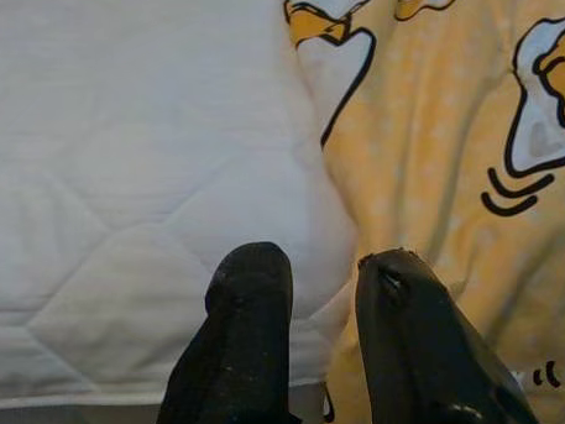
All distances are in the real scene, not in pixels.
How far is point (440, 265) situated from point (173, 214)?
0.587ft

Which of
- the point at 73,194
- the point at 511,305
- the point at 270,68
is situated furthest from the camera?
the point at 270,68

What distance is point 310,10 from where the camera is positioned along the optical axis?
444 mm

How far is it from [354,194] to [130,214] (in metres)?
0.155

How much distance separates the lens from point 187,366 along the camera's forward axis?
0.220 feet

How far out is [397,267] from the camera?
0.280 feet

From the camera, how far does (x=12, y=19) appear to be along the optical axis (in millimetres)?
575

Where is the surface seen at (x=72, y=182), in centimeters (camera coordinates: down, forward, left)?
(-2.2, 37.6, 15.6)

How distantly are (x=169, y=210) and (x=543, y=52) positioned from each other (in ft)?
1.001

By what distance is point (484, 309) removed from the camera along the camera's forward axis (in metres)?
0.302

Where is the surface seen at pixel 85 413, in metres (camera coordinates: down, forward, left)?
(0.138, 0.338, 0.134)

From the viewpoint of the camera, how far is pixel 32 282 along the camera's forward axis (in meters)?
0.333

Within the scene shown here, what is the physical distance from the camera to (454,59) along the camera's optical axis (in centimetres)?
37.4

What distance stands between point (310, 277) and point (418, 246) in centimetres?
7.3

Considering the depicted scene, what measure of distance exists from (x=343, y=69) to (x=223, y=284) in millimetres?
302

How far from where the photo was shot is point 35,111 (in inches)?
17.33

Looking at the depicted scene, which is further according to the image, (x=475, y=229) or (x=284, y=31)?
(x=284, y=31)

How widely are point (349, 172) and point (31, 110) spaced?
0.296m

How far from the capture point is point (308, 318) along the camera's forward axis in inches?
12.89

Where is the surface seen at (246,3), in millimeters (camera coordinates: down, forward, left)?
(-218, 537, 37)

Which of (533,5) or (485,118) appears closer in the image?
(485,118)

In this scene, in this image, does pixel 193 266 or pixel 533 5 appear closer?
pixel 193 266

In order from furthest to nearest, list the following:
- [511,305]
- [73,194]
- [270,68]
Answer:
[270,68]
[73,194]
[511,305]
